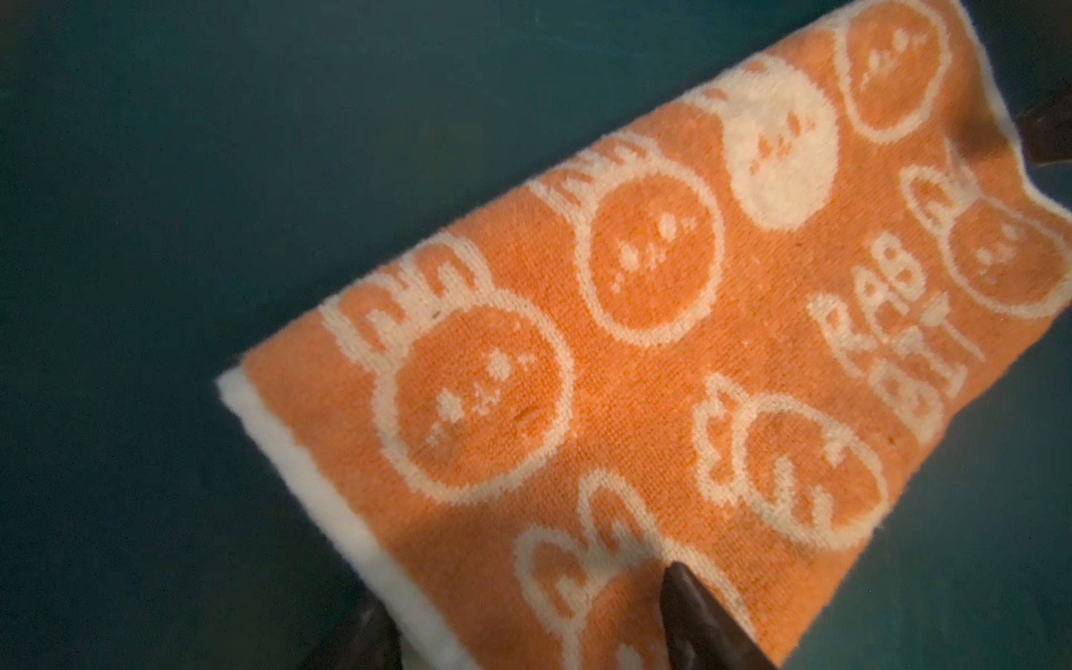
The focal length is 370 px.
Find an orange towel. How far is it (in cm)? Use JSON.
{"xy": [675, 359], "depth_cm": 10.2}
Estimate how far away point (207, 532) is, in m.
0.089
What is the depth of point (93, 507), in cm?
8.5
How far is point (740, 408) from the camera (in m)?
0.104
